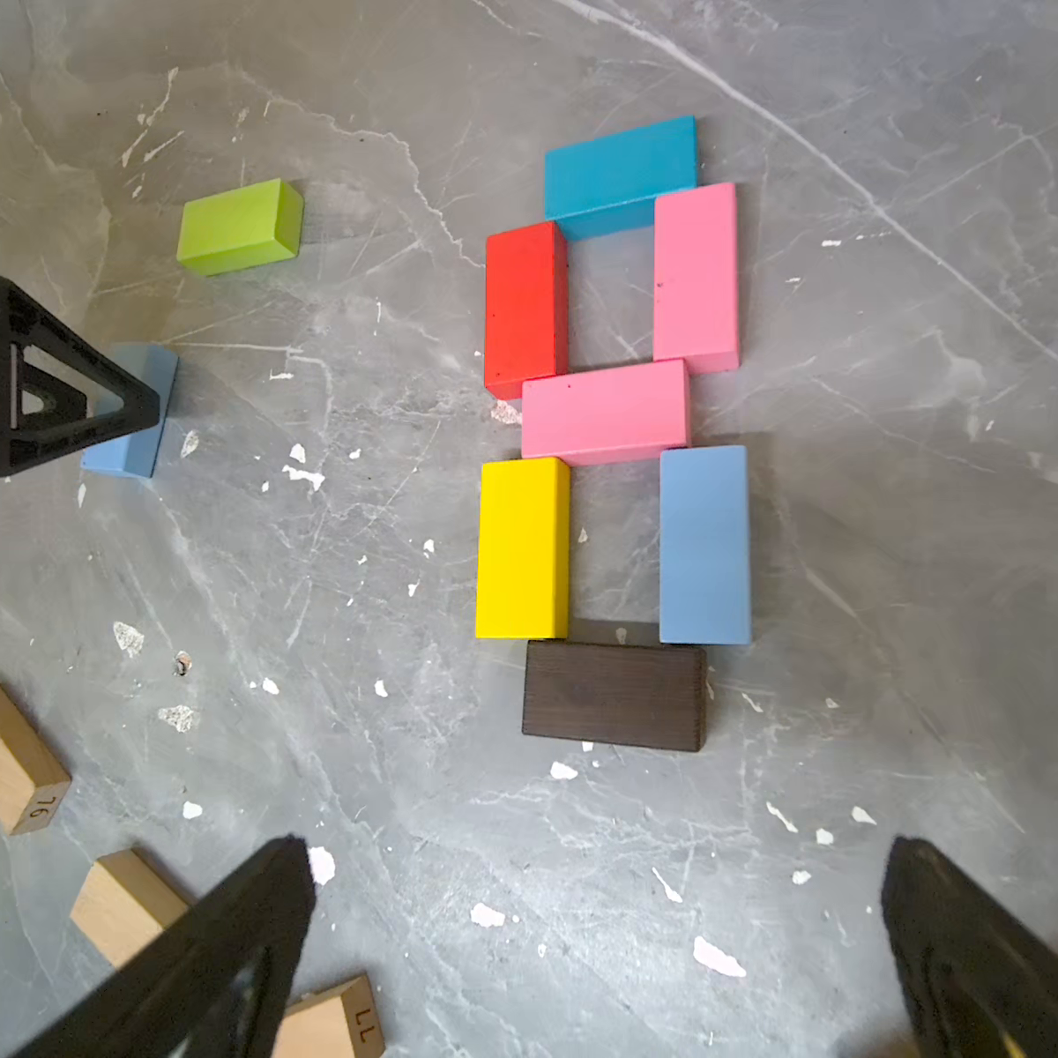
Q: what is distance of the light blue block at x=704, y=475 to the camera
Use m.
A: The depth is 0.195 metres.
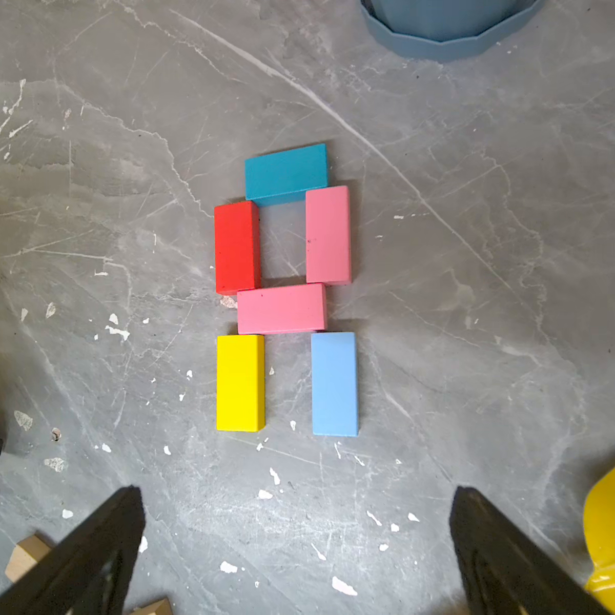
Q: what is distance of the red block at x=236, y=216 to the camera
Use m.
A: The depth is 0.249 metres.
